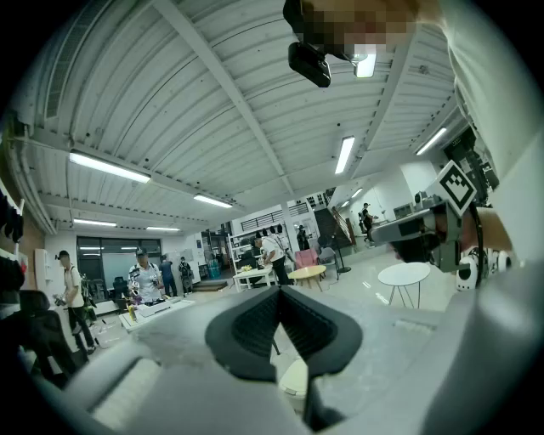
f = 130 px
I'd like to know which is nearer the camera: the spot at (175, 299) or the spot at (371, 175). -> That would be the spot at (175, 299).
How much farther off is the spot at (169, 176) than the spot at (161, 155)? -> About 0.50 m.
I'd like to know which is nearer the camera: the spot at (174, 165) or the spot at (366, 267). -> The spot at (174, 165) is the nearer one.
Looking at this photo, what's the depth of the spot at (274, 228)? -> I'd say 3.79 m.
